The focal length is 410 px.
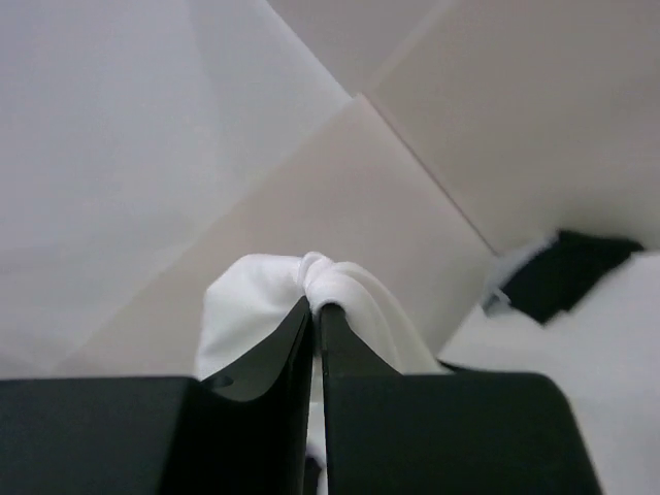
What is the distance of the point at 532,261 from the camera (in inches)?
32.84

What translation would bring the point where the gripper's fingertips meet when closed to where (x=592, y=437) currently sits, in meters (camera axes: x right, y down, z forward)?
(0.337, 0.219, 0.362)

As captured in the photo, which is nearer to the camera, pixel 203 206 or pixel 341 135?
pixel 203 206

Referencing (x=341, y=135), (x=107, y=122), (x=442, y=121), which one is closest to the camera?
(x=107, y=122)

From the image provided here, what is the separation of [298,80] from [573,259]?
0.69 m

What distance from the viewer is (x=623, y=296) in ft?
2.12

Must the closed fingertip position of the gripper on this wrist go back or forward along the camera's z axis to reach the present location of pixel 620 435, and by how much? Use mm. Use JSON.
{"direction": "forward", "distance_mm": 340}

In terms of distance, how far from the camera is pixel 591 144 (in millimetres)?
639

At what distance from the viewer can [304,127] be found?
2.998 ft

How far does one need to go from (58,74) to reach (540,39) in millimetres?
809

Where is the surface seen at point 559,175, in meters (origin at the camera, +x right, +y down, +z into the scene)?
(0.413, -0.137, 0.730)

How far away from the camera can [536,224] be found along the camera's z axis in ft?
2.85

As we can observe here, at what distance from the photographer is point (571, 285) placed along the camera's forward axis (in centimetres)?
72.6

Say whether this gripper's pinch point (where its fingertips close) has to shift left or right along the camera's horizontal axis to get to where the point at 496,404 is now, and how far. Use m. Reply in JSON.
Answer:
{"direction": "right", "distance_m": 0.018}

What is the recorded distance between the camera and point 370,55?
0.84 m

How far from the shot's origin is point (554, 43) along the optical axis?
56.2 cm

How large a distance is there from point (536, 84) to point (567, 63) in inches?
2.35

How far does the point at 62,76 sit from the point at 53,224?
0.27 metres

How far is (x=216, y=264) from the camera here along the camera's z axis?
0.82m

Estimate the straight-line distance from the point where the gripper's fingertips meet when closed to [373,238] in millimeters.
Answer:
814

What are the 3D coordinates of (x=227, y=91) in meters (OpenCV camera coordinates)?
(-0.219, -0.336, 0.847)

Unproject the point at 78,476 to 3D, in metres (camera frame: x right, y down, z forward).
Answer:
(-0.019, 0.017, 0.029)

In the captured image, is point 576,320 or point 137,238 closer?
point 576,320

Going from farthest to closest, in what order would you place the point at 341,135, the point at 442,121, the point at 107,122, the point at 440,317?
the point at 440,317
the point at 341,135
the point at 442,121
the point at 107,122

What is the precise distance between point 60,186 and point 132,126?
16.9 cm

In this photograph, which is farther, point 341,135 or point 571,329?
point 341,135

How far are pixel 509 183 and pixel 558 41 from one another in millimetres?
319
